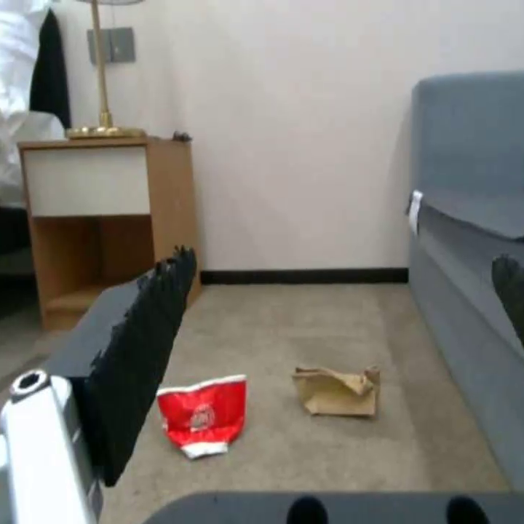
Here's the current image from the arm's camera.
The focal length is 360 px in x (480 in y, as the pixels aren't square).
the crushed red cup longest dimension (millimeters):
150
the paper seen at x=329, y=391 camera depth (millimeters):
743
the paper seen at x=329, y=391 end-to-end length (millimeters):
170
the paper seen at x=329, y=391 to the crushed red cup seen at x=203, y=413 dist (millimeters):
253
